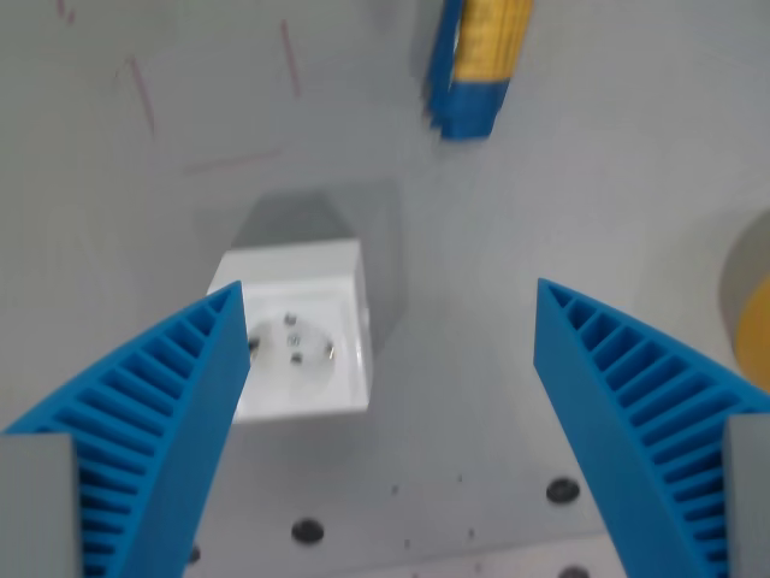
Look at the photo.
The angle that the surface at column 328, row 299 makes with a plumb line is 81 deg.
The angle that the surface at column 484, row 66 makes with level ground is 29 deg.
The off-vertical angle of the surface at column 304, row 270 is 2 deg.
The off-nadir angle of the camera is 22 deg.
